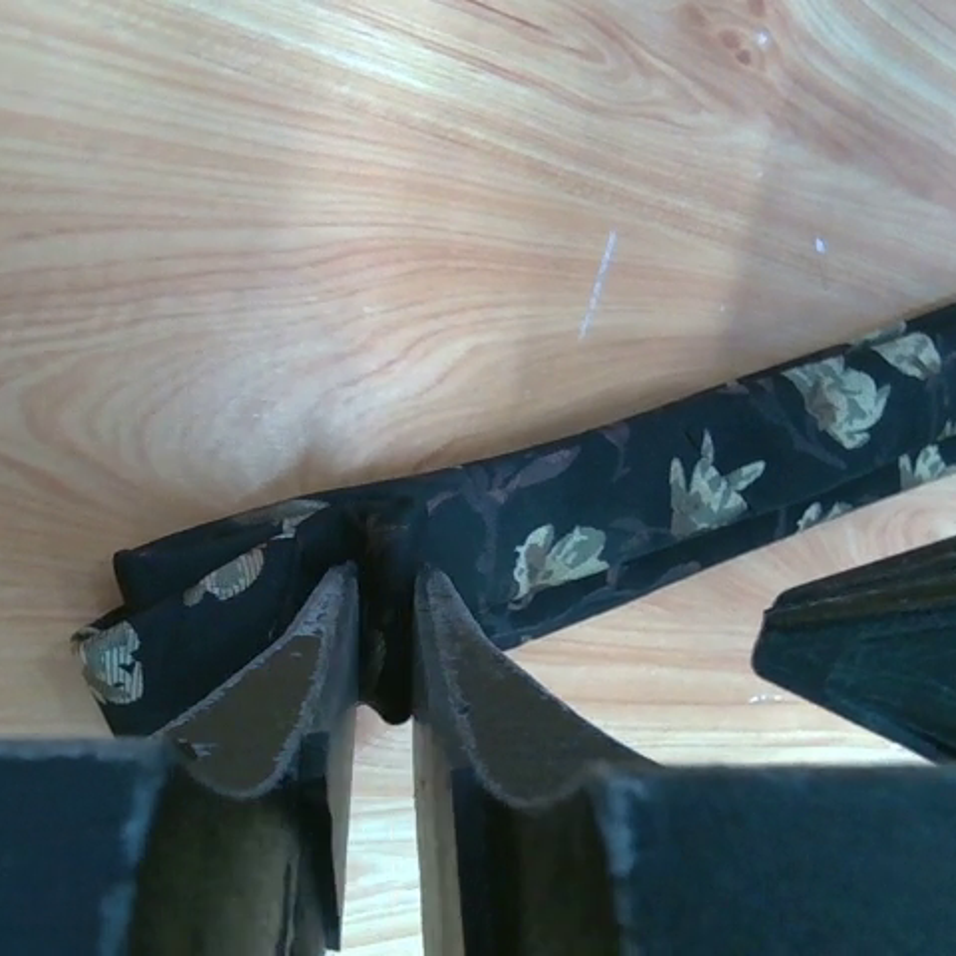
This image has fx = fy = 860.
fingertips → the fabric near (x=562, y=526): 4.3 cm.
